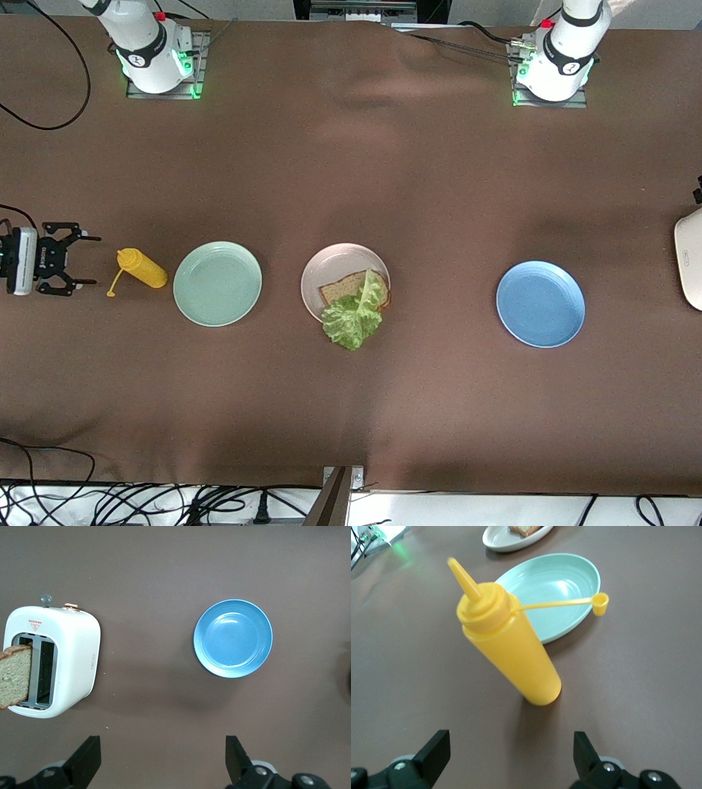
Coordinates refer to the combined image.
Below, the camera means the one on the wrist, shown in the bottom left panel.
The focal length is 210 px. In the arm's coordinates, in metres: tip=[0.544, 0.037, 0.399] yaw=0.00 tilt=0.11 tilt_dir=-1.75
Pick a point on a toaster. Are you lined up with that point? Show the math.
Toaster: at (52, 660)
Where the gripper would land: (176, 653)
Error right in the image ≈ -0.234 m
Error up in the image ≈ 0.017 m (as if seen from straight overhead; perspective puts the point's pixel below the landing spot)
Image right, in the arm's axes = (cos(yaw), sin(yaw)) = (cos(0.00), sin(0.00)) = (1.000, 0.000)
Image up, in the arm's axes = (-sin(yaw), cos(yaw)) = (0.000, 1.000)
Move = error right · image right + error up · image up = -0.234 · (1.000, 0.000) + 0.017 · (0.000, 1.000) = (-0.234, 0.017) m
New position = tip + move = (0.544, 0.037) + (-0.234, 0.017) = (0.310, 0.054) m
Distance to move = √((-0.234)² + 0.017²) = 0.235 m
Lined up (within 0.02 m)? 0.235 ≥ 0.02, so no
